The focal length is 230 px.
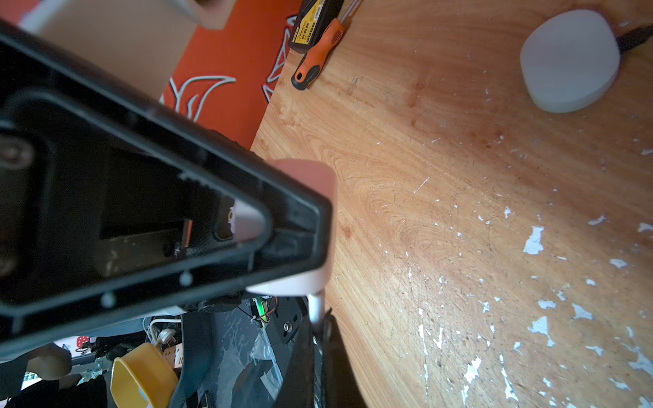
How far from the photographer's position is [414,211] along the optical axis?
0.23 meters

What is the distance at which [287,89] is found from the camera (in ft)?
1.50

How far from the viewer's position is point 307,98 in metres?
0.40

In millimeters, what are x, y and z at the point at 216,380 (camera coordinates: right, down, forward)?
(-232, 385, 517)

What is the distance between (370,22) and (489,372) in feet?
1.25

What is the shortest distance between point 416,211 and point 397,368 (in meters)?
0.15

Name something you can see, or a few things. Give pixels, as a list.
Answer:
- white cable plug (316, 305)

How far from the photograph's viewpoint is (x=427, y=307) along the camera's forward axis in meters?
0.21

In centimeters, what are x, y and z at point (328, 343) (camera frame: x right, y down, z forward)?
(0.3, 4.6, 7.8)

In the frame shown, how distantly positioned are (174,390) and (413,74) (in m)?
0.72

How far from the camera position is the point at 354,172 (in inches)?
11.77

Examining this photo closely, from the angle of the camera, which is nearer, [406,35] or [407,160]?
[407,160]

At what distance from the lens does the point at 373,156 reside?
0.28 meters

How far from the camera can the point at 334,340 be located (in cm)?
8.0

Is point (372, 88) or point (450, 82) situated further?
point (372, 88)

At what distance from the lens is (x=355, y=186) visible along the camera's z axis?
295 mm

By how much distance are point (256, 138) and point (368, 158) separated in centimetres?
33.5

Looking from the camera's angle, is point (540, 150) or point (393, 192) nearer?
point (540, 150)
